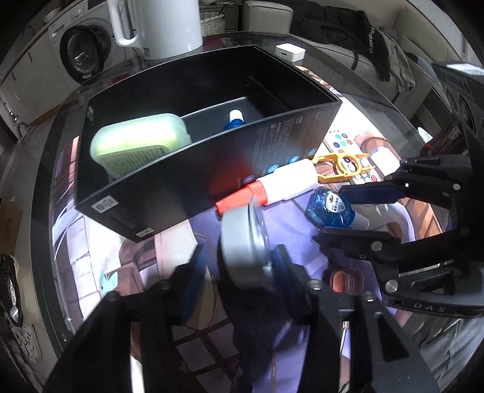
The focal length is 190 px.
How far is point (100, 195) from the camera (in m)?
0.07
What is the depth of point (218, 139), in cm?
8.3
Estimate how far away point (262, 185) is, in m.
0.14
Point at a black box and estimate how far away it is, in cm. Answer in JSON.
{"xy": [193, 169], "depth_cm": 9.3}
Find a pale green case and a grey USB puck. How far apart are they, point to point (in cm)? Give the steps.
Pale green case: pixel (139, 145), depth ≈ 7.1 cm
Grey USB puck: pixel (245, 241), depth ≈ 10.5 cm
Difference in the image plane ≈ 6.8 cm
Depth difference = 10.5 − 7.1 = 3.4 cm
Total distance = √(difference in the image plane² + depth difference²) = √(6.8² + 3.4²) = 7.6 cm
